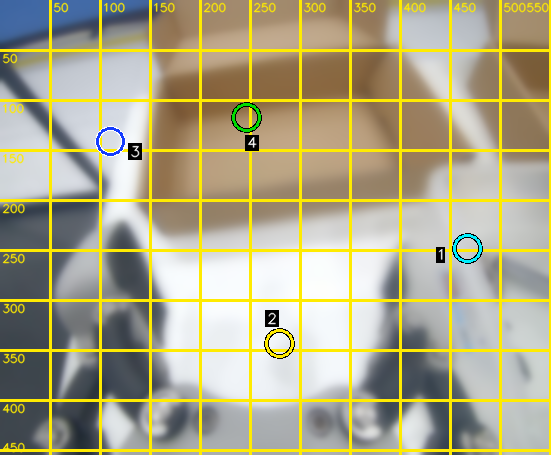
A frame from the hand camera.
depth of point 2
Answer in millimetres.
248 millimetres.
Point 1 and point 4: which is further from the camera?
Point 4.
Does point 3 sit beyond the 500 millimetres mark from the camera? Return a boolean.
True
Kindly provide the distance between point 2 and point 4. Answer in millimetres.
307 millimetres.
